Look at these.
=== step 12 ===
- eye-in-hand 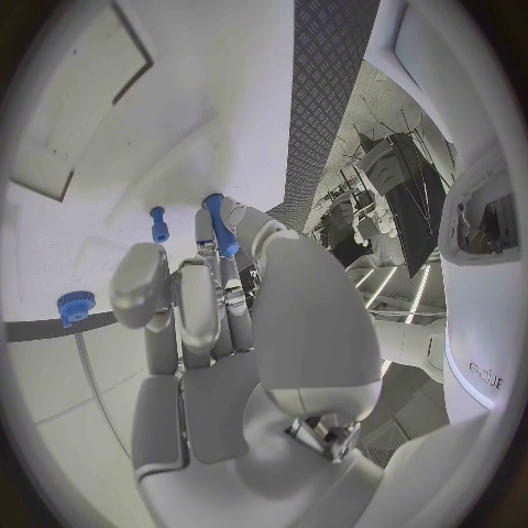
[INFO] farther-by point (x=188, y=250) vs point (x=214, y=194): 0.068 metres.
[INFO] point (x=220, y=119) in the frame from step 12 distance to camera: 0.074 metres.
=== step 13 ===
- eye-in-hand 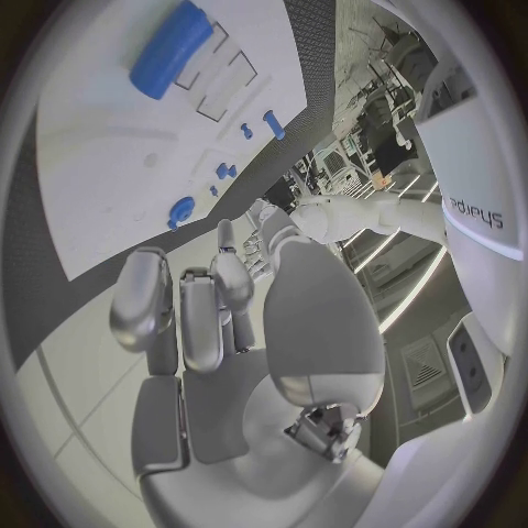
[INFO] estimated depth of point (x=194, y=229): 0.492 metres.
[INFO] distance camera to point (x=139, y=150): 0.115 metres.
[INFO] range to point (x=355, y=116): 1.578 metres.
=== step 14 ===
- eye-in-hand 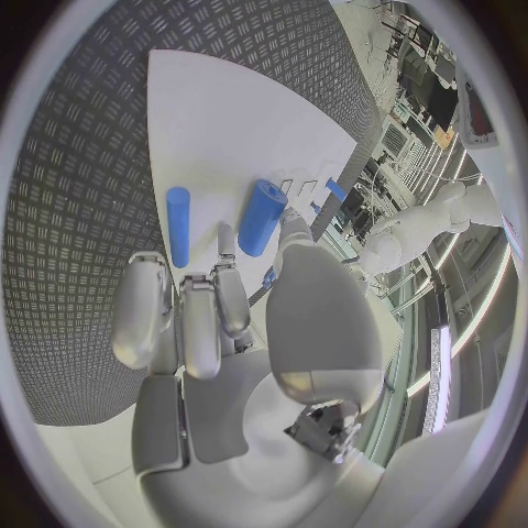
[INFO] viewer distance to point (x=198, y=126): 0.067 metres.
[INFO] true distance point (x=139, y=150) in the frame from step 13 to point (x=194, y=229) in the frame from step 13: 0.389 metres.
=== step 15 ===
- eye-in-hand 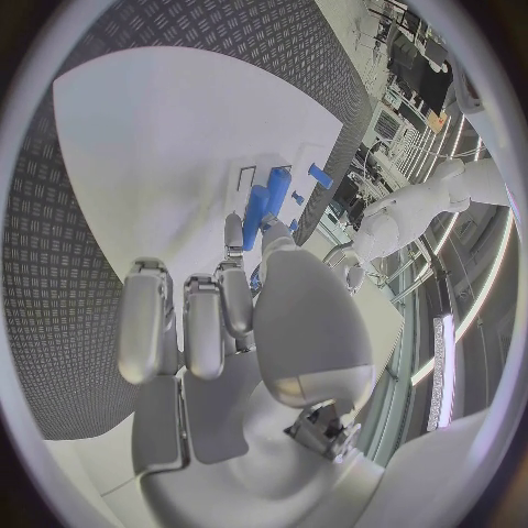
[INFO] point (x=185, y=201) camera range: 0.108 metres.
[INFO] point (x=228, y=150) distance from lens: 0.108 metres.
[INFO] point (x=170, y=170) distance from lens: 0.082 metres.
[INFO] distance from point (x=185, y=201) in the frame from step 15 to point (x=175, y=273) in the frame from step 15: 0.071 metres.
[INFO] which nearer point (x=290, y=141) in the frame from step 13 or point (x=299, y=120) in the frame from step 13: Point (x=299, y=120) in the frame from step 13.
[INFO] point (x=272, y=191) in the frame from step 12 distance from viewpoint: 0.186 metres.
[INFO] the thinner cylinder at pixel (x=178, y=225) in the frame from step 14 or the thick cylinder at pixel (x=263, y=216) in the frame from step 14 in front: The thinner cylinder.
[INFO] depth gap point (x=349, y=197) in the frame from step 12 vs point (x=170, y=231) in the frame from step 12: 1.318 metres.
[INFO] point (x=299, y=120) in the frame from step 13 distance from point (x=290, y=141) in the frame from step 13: 0.084 metres.
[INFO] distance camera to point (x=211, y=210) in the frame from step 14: 0.118 metres.
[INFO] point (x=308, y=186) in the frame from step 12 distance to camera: 0.240 metres.
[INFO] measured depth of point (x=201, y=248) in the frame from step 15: 0.158 metres.
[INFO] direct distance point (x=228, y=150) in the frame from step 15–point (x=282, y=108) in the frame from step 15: 0.071 metres.
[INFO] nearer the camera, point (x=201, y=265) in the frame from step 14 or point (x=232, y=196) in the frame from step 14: Point (x=232, y=196) in the frame from step 14.
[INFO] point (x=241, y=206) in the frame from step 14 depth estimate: 0.143 metres.
